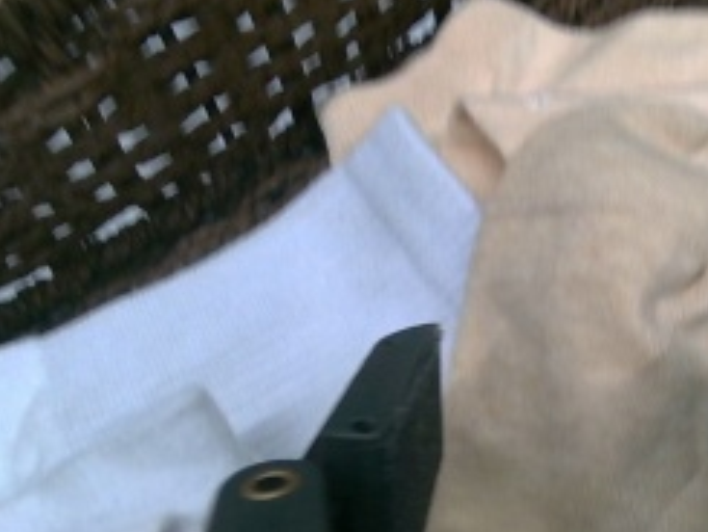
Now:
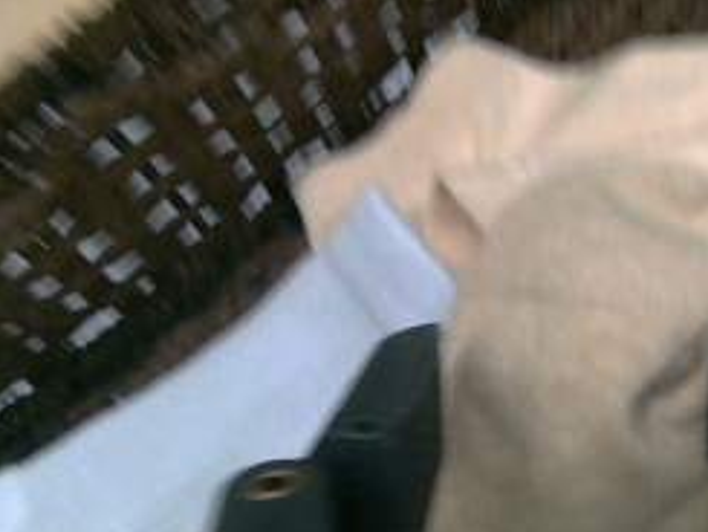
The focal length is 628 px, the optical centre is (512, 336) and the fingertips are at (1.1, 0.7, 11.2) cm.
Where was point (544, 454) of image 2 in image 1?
[561, 344]
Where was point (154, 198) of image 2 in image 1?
[192, 102]
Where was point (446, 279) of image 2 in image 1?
[462, 191]
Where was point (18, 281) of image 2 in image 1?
[60, 158]
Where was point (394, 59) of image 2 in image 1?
[422, 7]
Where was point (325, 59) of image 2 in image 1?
out of view
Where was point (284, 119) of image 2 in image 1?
[316, 44]
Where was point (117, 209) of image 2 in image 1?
[155, 104]
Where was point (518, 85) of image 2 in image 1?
[535, 38]
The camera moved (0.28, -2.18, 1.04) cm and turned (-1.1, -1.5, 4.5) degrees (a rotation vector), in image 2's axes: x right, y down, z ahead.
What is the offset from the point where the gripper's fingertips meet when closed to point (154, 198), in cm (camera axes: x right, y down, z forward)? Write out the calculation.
In image 1: (192, 102)
Lens distortion: small
Corrected for the turn = (192, 102) rotated by (1.1, 1.5, -4.5) degrees = (193, 117)
Disparity in y = 117 - 198 = -81 px
Pixels from centre = 117 - 336 = -219 px
Depth = (focal length · move down - pixels from centre · move ahead) / disparity = (628 · (-2.18) - (-219) · 1.04) / (-81) = (-1369.04 - (-227.76)) / (-81) = -1141.28 / (-81) = 14.1 cm
Right of the camera = (x - centre x) · depth / focal length = (154 - 512) · 14.1 / 628 = -8.0 cm
Down from the camera = (y - centre y) · depth / focal length = (198 - 336) · 14.1 / 628 = -3.1 cm
Offset = (right, down, depth) - fingertips = (-8.0, -3.1, 14.1) - (1.1, 0.7, 11.2) = (-9.1, -3.8, 2.9) cm
Would closing now pinch that exact spot? no
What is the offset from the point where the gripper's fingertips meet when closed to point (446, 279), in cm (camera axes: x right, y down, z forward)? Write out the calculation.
In image 1: (462, 191)
Lens distortion: small
Corrected for the turn = (462, 191) rotated by (1.1, 1.5, -4.5) degrees = (467, 182)
Disparity in y = 182 - 279 = -97 px
Pixels from centre = 182 - 336 = -154 px
Depth = (focal length · move down - pixels from centre · move ahead) / disparity = (628 · (-2.18) - (-154) · 1.04) / (-97) = (-1369.04 - (-160.16)) / (-97) = -1208.88 / (-97) = 12.5 cm
Right of the camera = (x - centre x) · depth / focal length = (446 - 512) · 12.5 / 628 = -1.3 cm
Down from the camera = (y - centre y) · depth / focal length = (279 - 336) · 12.5 / 628 = -1.1 cm
Offset = (right, down, depth) - fingertips = (-1.3, -1.1, 12.5) - (1.1, 0.7, 11.2) = (-2.4, -1.8, 1.3) cm
Would closing now pinch that exact spot? no
